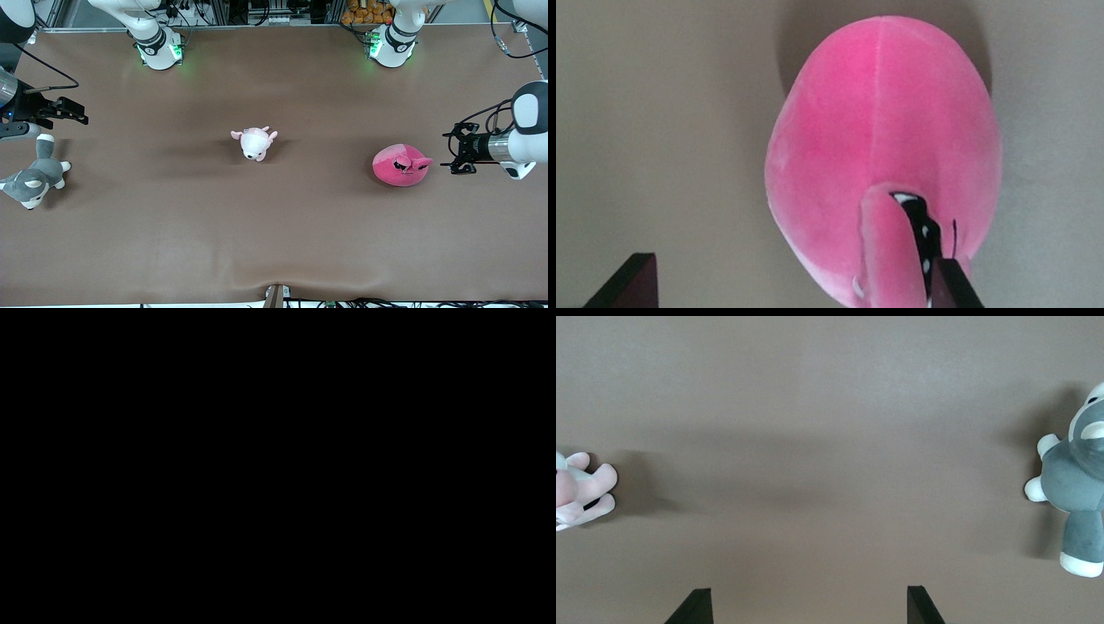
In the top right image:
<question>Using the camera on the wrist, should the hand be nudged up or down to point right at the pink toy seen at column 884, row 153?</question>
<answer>Up.</answer>
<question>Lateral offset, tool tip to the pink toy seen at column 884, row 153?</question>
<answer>Right by 1.5 in.</answer>
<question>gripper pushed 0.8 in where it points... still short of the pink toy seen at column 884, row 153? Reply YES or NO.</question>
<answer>YES.</answer>
